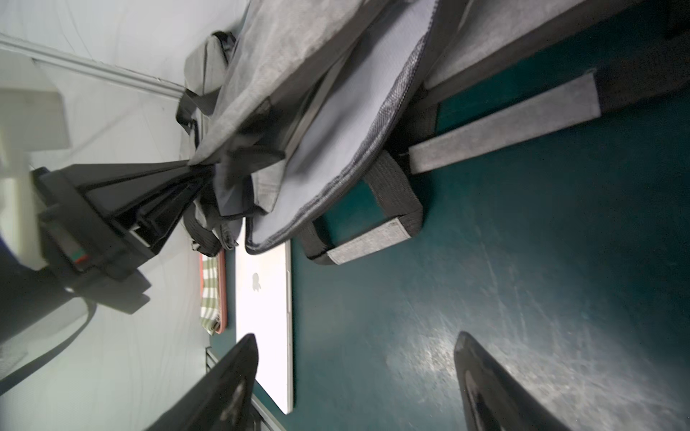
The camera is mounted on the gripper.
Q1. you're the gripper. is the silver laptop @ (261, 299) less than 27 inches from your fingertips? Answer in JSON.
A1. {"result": true}

